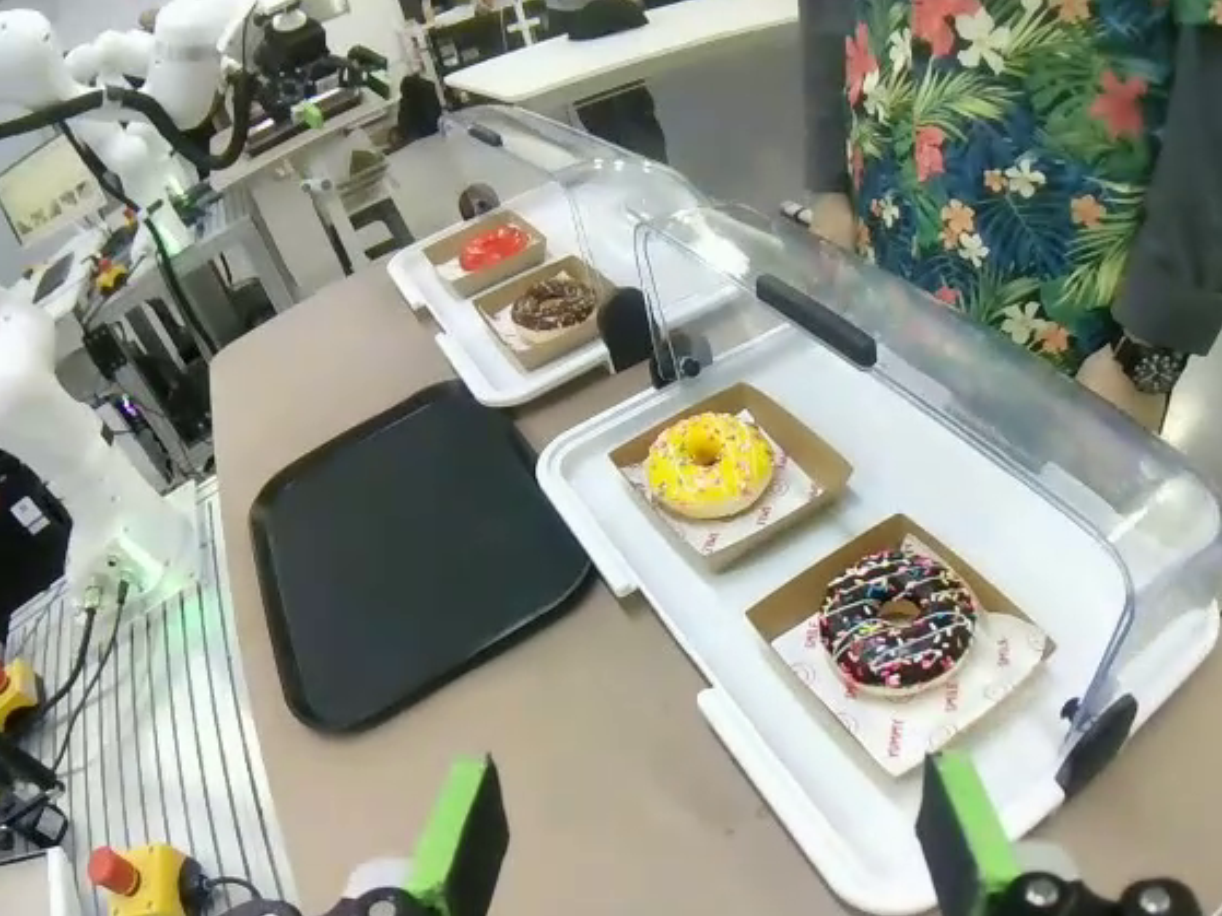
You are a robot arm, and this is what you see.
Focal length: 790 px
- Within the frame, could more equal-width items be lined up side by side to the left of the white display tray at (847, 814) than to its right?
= yes
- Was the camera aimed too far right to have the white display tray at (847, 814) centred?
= no
